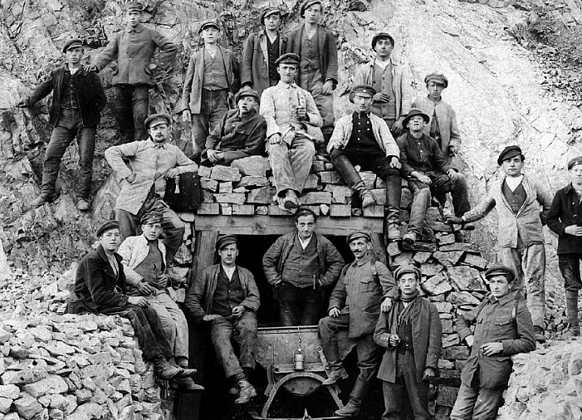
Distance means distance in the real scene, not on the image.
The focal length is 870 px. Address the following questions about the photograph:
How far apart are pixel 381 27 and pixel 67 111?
19.9 ft

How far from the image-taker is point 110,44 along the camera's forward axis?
13337 mm

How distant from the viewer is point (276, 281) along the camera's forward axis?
1123cm

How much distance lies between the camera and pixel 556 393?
788 cm

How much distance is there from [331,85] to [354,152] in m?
1.63

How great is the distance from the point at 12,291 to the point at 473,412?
19.8 feet

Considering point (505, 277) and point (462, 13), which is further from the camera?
point (462, 13)

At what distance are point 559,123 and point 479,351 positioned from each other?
6.50 meters

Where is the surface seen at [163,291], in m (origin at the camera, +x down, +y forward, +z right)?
(0.98, 10.37, -1.52)

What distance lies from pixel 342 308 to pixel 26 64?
714 cm

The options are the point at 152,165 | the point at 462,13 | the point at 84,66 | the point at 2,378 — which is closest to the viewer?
the point at 2,378

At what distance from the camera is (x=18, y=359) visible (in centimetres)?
764

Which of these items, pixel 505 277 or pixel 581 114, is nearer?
pixel 505 277

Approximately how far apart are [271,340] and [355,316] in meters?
1.21

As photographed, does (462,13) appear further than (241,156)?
Yes

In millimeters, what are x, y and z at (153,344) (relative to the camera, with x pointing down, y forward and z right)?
(1465, 9403, -1497)

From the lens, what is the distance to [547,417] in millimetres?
7517

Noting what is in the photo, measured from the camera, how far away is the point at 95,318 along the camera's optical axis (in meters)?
8.92

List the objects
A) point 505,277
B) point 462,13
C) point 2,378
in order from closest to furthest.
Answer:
point 2,378, point 505,277, point 462,13

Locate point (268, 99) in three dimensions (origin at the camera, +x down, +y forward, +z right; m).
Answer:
(-1.55, 12.09, -0.31)

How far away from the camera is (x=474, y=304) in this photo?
1120cm

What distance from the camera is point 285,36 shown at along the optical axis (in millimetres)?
13336

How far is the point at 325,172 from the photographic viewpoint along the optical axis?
1194 centimetres
